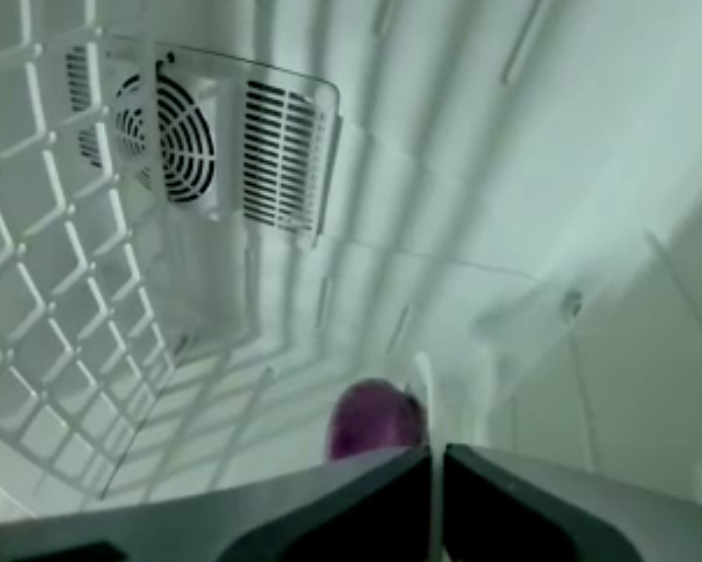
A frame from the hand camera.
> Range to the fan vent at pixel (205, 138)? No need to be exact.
Depth: 8 inches.
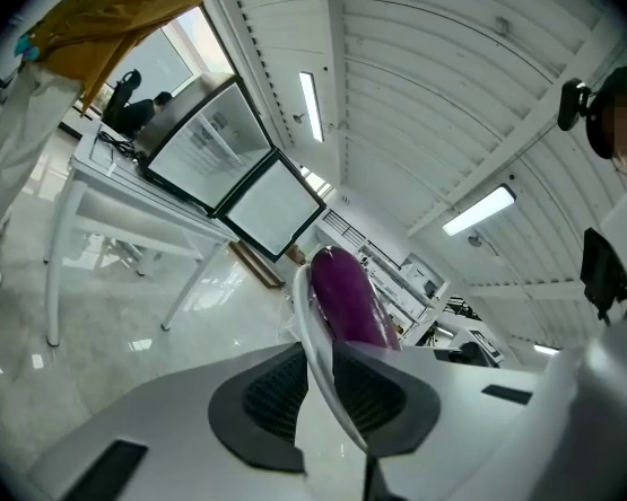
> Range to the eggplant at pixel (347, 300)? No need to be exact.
Depth: 5 inches.
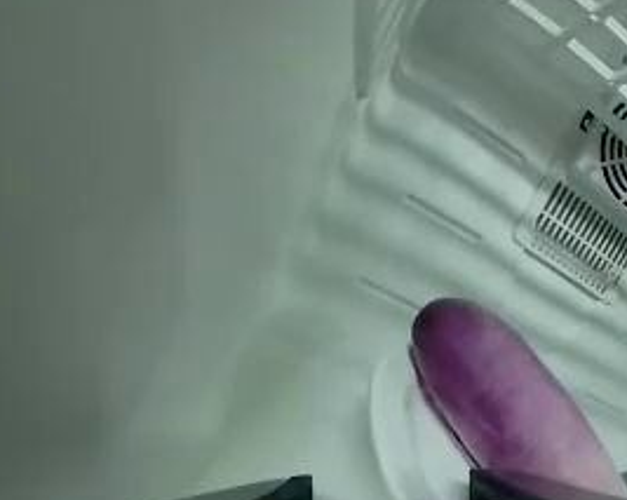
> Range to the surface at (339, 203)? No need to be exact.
Depth: 9 inches.
